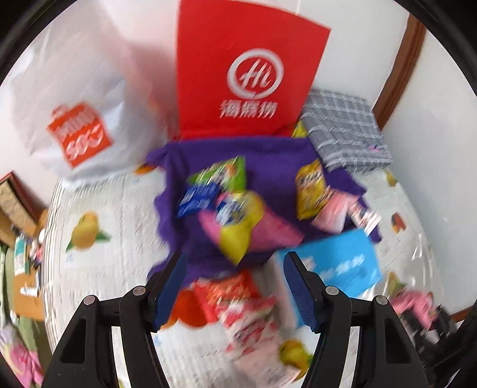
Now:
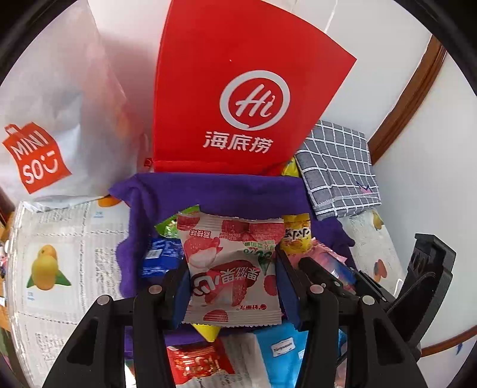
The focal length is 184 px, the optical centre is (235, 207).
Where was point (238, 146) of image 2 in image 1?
[248, 113]
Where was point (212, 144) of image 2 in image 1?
[227, 113]
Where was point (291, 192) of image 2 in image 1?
[300, 149]
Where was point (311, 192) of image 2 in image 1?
[318, 148]
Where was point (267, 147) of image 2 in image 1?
[272, 111]
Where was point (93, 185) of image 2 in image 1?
[132, 154]
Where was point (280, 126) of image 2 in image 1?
[280, 93]
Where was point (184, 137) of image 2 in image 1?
[204, 108]
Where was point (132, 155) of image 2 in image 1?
[162, 130]
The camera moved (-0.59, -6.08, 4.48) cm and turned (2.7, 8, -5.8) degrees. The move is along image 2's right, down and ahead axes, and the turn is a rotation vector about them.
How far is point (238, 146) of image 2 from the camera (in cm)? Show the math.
In image 1: (248, 113)
Lens distortion: too large to triangulate
Depth by eye ≈ 24.5 cm
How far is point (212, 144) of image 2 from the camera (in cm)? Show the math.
In image 1: (227, 113)
Lens distortion: too large to triangulate
Depth by eye ≈ 23.1 cm
